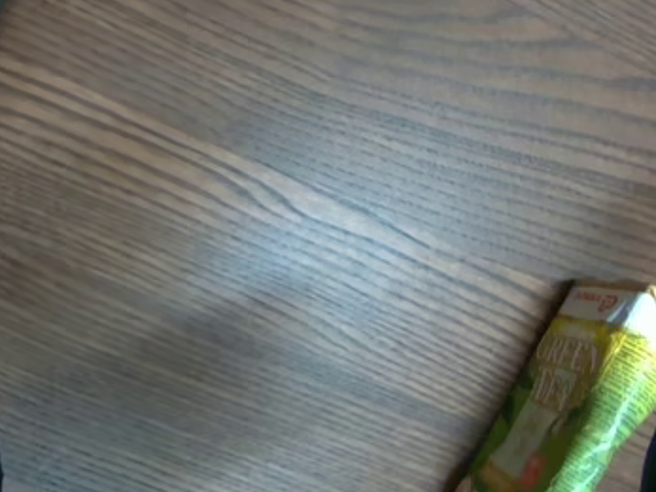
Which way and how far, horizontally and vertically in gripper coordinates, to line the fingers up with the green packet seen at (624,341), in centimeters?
To center the green packet seen at (624,341) on the tool axis, the gripper moves 12 cm to the right and 7 cm down.
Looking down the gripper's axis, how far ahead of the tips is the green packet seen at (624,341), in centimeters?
Projected onto the approach axis, the distance from the fingertips to the green packet seen at (624,341) comes to 13 cm.
